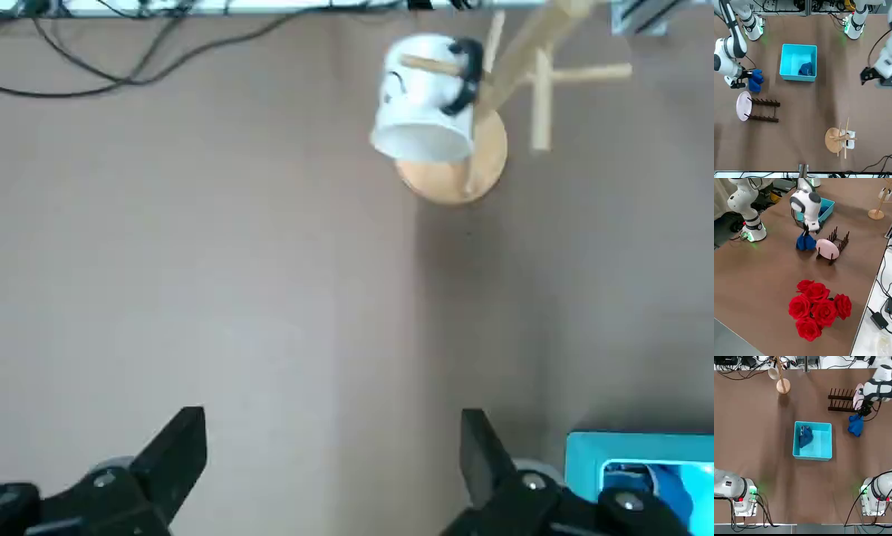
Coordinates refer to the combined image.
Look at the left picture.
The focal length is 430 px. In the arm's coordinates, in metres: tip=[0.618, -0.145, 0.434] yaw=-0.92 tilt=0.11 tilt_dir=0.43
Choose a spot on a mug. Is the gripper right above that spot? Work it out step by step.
Mug: at (425, 102)
Going straight down, the gripper lands at: (350, 306)
Error right in the picture ~ 0.067 m
Error up in the picture ~ 0.193 m
Picture right, in the arm's axes = (cos(yaw), sin(yaw)) = (cos(-0.92), sin(-0.92)) = (0.606, -0.796)
Picture up, in the arm's axes = (-sin(yaw), cos(yaw)) = (0.796, 0.606)
Move = error right * picture right + error up * picture up = 0.067 * (0.606, -0.796) + 0.193 * (0.796, 0.606) = (0.194, 0.064) m
Target = tip + move = (0.618, -0.145) + (0.194, 0.064) = (0.812, -0.081) m
Distance to move = sqrt(0.194**2 + 0.064**2) = 0.204 m
Lined up (within 0.02 m)? 0.204 >= 0.02, so no
